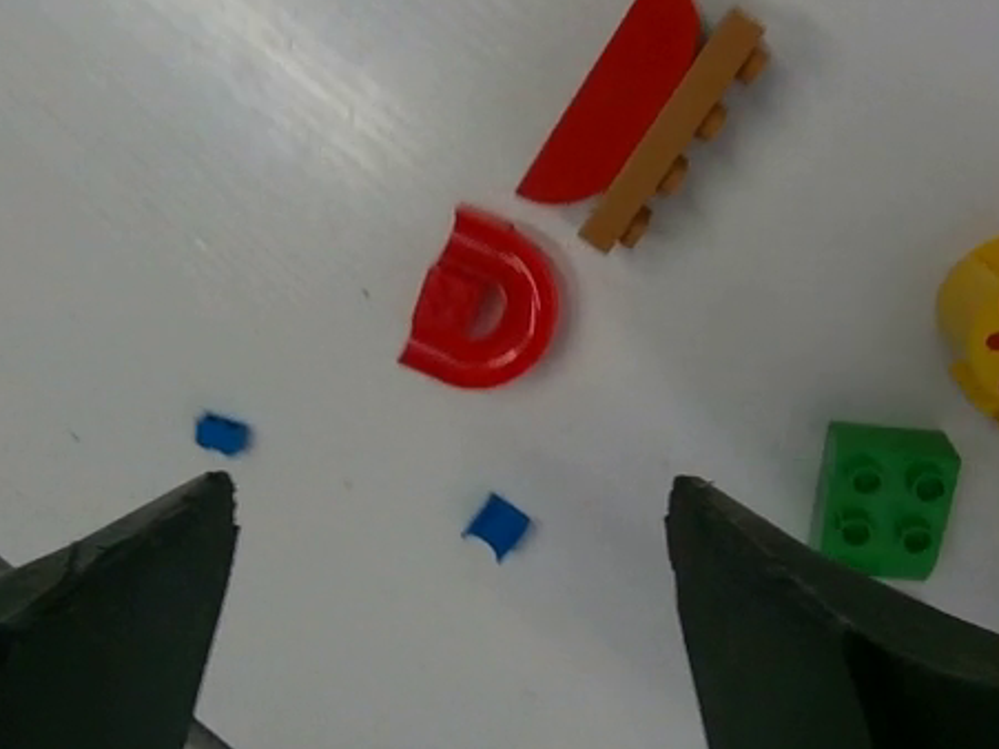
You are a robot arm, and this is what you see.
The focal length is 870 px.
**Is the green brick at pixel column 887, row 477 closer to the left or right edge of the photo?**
right

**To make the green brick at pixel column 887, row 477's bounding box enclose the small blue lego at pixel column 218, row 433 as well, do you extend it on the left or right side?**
left

